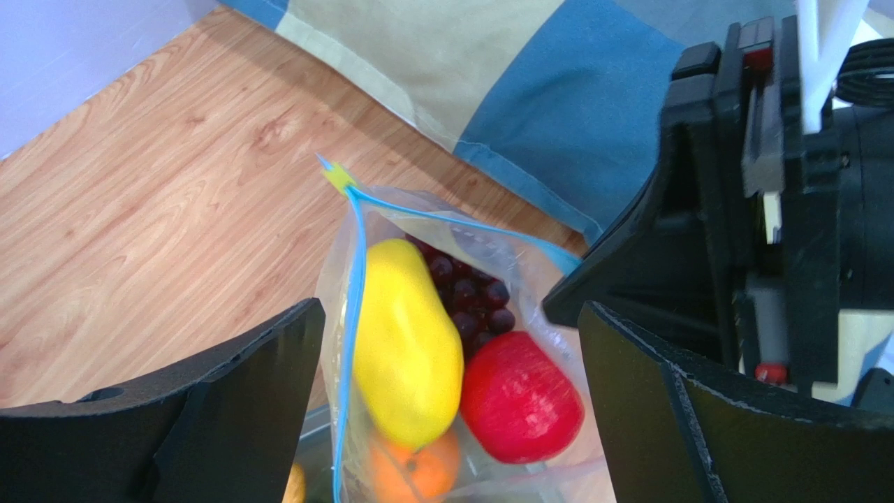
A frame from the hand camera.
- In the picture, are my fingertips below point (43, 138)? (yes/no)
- Yes.
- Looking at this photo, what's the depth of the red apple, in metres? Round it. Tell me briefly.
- About 0.25 m from the camera.
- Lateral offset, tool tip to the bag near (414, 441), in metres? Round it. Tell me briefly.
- Should be 0.02 m to the left.
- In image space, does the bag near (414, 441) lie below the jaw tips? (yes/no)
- Yes.
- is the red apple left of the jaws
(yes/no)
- No
